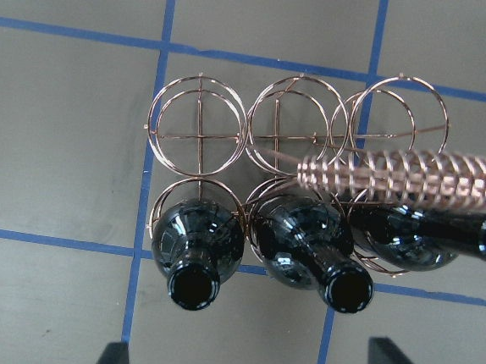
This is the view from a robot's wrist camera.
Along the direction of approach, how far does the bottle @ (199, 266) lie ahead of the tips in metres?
The bottle @ (199, 266): 0.045 metres.
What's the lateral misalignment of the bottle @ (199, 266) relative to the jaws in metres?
It's 0.021 metres to the left.
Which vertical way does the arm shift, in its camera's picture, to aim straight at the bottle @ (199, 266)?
Up.
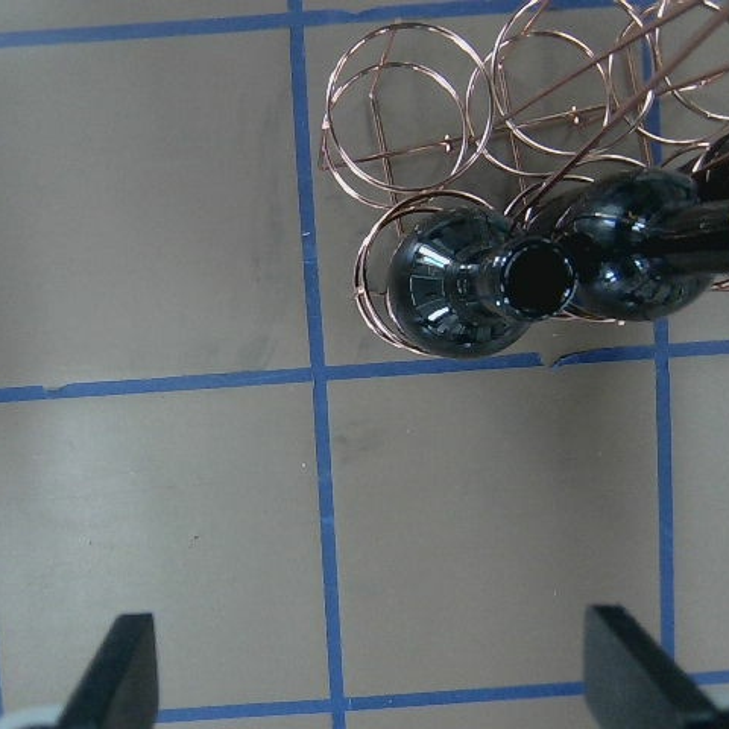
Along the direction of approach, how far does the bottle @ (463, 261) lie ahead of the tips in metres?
The bottle @ (463, 261): 0.146 metres.
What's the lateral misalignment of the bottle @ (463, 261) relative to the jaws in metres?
It's 0.051 metres to the right.
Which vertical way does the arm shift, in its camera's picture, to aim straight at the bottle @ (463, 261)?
Up.
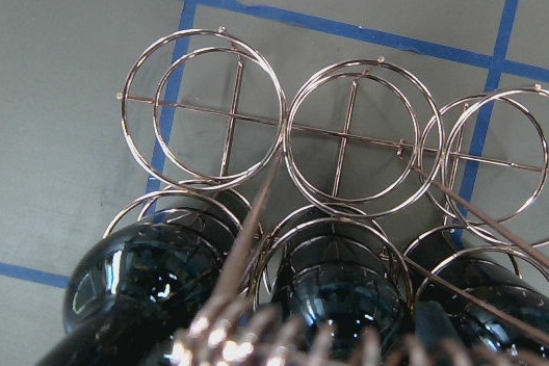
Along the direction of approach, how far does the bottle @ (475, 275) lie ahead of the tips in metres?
The bottle @ (475, 275): 0.108 metres.
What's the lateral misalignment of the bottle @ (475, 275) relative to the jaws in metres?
It's 0.078 metres to the right.
